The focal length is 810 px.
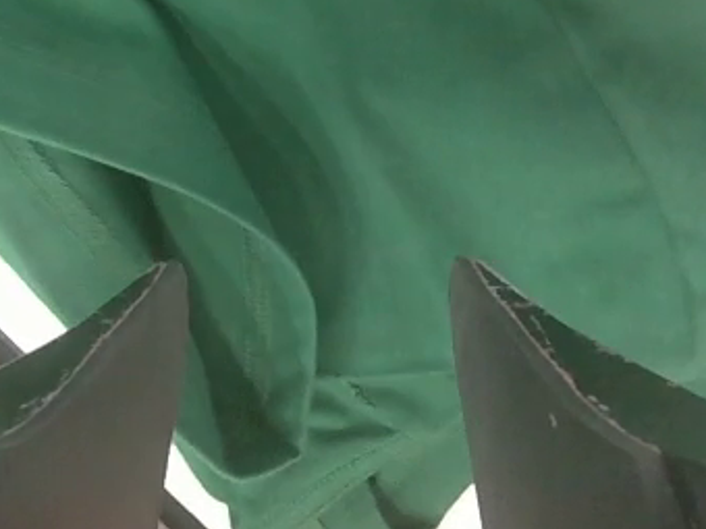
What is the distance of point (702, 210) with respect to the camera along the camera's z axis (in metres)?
0.182

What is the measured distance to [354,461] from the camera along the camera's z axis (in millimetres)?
250

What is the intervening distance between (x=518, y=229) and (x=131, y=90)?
3.80 inches

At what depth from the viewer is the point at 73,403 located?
0.302 feet

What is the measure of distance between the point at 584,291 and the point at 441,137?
0.172 feet

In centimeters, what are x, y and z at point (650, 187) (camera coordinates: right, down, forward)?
(6.7, -1.8, 18.4)

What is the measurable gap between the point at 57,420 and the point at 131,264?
0.118 meters

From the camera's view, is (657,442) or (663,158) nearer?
(657,442)

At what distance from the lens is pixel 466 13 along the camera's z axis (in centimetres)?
17.3

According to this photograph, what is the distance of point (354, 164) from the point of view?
195 millimetres

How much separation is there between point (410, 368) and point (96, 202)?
0.300 feet

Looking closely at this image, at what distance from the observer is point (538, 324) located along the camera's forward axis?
112 mm

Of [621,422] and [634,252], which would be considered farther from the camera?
[634,252]

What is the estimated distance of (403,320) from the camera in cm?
21.3

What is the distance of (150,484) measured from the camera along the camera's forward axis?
0.414 feet

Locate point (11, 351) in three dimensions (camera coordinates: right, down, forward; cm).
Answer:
(-11.7, 3.0, 27.5)

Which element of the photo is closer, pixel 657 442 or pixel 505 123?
pixel 657 442

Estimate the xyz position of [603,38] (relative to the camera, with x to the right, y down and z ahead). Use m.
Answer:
(0.054, -0.049, 0.172)

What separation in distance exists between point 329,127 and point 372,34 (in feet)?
0.082

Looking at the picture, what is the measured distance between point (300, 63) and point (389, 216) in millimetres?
44

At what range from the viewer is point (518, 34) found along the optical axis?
0.175 meters
